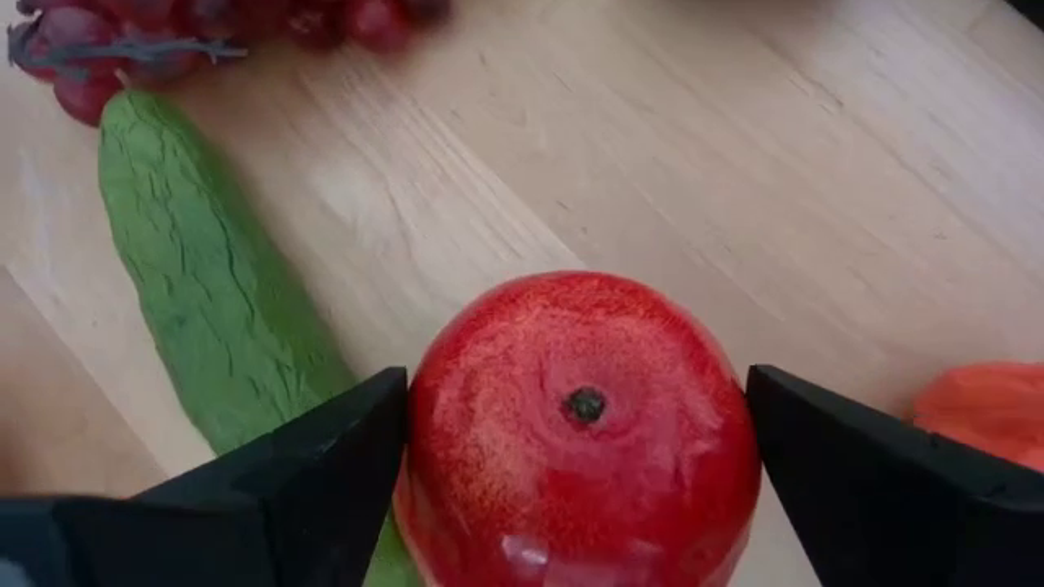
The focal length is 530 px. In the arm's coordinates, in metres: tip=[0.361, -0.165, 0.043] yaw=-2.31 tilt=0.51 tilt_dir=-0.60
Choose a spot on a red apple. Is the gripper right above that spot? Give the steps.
Red apple: at (581, 475)
Going straight down, the gripper lands at: (575, 385)
Offset right in the picture ≈ 0.000 m
Offset up in the picture ≈ -0.013 m
Picture right, in the arm's axes = (cos(yaw), sin(yaw)) = (cos(-2.31), sin(-2.31)) = (-0.674, -0.739)
Picture up, in the arm's axes = (-sin(yaw), cos(yaw)) = (0.739, -0.674)
Move = offset right × picture right + offset up × picture up = 0.000 × (-0.674, -0.739) + (-0.013) × (0.739, -0.674) = (-0.010, 0.009) m
Goal = tip + move = (0.361, -0.165) + (-0.010, 0.009) = (0.351, -0.156) m
Length of the move = √((-0.010)² + 0.009²) = 0.013 m
Lined up (within 0.02 m)? 0.013 < 0.02, so yes
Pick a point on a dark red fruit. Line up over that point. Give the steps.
Dark red fruit: at (367, 33)
Going straight down, the gripper lands at: (575, 385)
Offset right in the picture ≈ -0.062 m
Offset up in the picture ≈ 0.106 m
Picture right, in the arm's axes = (cos(yaw), sin(yaw)) = (cos(-2.31), sin(-2.31)) = (-0.674, -0.739)
Picture up, in the arm's axes = (-sin(yaw), cos(yaw)) = (0.739, -0.674)
Move = offset right × picture right + offset up × picture up = -0.062 × (-0.674, -0.739) + 0.106 × (0.739, -0.674) = (0.120, -0.026) m
Goal = tip + move = (0.361, -0.165) + (0.120, -0.026) = (0.481, -0.191) m
Length of the move = √(0.120² + (-0.026)²) = 0.123 m
Lined up before the move (within 0.02 m)? 0.123 ≥ 0.02, so no
